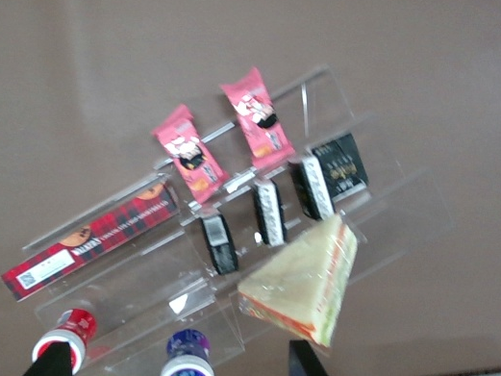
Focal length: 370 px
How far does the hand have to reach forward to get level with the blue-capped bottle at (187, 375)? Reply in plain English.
To be level with the blue-capped bottle at (187, 375), the gripper must still advance 19.3 centimetres.
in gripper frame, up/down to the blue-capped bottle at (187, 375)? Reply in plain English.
Viewed through the wrist-mounted camera, the blue-capped bottle at (187, 375) is displaced vertically from the gripper's boresight by 12.8 centimetres down.
